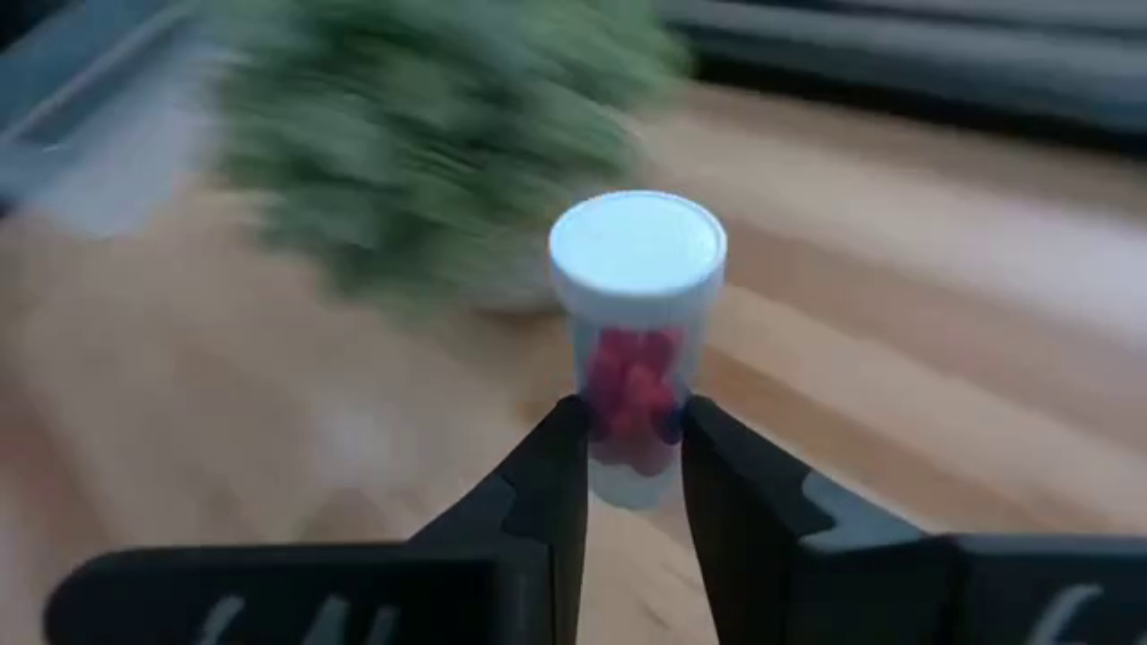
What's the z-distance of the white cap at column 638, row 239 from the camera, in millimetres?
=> The camera is 83 millimetres from the white cap at column 638, row 239.
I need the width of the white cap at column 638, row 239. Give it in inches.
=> About 1 inch, judging by the image.
